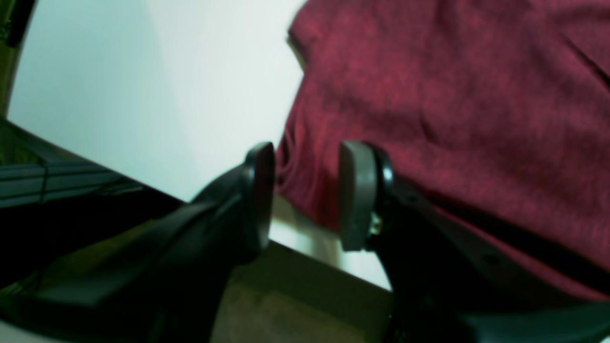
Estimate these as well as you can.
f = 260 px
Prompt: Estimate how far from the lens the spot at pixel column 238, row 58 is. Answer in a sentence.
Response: From the lens, the spot at pixel column 238, row 58 is about 150 millimeters away.

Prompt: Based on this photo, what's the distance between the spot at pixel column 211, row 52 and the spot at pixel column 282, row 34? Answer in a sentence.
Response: Between the spot at pixel column 211, row 52 and the spot at pixel column 282, row 34, the distance is 44 millimeters.

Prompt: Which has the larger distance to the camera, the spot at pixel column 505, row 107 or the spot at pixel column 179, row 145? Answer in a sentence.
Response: Of the spot at pixel column 505, row 107 and the spot at pixel column 179, row 145, the camera is farther from the spot at pixel column 179, row 145.

